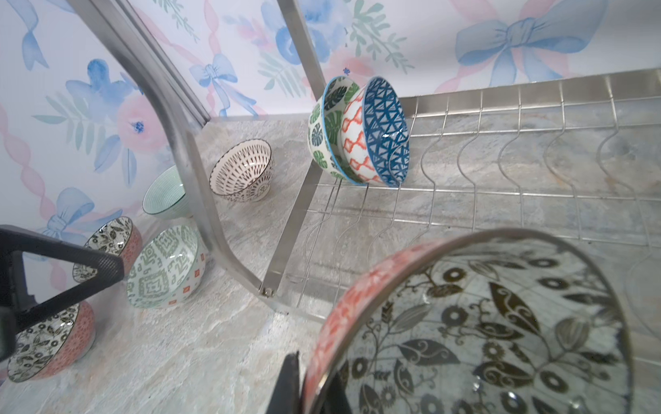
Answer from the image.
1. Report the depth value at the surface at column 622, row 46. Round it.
34 centimeters
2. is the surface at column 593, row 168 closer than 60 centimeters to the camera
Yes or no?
yes
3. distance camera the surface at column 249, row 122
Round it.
61 centimeters
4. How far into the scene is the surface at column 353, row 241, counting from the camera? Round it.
35 centimeters
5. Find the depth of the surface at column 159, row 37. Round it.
58 centimeters
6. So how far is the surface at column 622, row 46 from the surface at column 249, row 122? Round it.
58 centimeters
